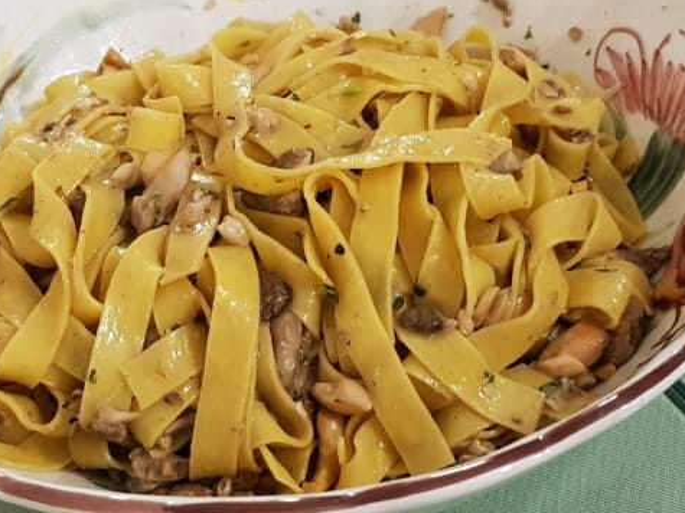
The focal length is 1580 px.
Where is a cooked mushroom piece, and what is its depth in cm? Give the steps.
Location: (162, 193)
Edge pixels: (136, 231), (189, 152)
Size in the image = √((189 - 136)² + (231 - 152)²) = 95 px
True size ≈ 2.9 cm
Depth = focal length · true size / size in the image = 1580 · 2.9 / 95 = 48.2 cm
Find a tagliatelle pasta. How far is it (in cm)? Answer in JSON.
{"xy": [277, 262], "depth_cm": 46.2}
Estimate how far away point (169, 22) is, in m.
0.555
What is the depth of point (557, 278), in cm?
46.2
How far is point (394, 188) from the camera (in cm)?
46.3
